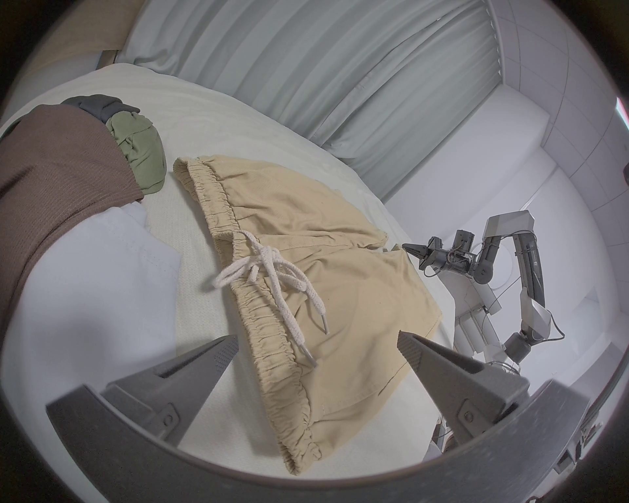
How far away from the viewer does pixel <191, 373> sit?
(A) 4.8 centimeters
(B) 2.3 centimeters
(C) 9.8 centimeters
A
Tell me the distance from the viewpoint to pixel <367, 102>.
(A) 189.1 centimeters
(B) 100.0 centimeters
(C) 52.9 centimeters
B
Range to pixel <446, 164>?
(A) 43.9 centimeters
(B) 84.3 centimeters
(C) 161.5 centimeters
C
Measured from the camera, is pixel <354, 225> farther than pixel <394, 209>?
(A) No
(B) Yes
A
From where this photo was taken, how far away is pixel <192, 208>?
(A) 33.0 centimeters
(B) 15.6 centimeters
B
How far off is pixel <406, 168> from whoever took this picture?
(A) 382.7 centimeters
(B) 176.7 centimeters
B
How far do you reckon pixel <394, 209> is from pixel <446, 164>?
(A) 129.9 centimeters
(B) 90.0 centimeters
(C) 187.7 centimeters
(D) 62.3 centimeters
B
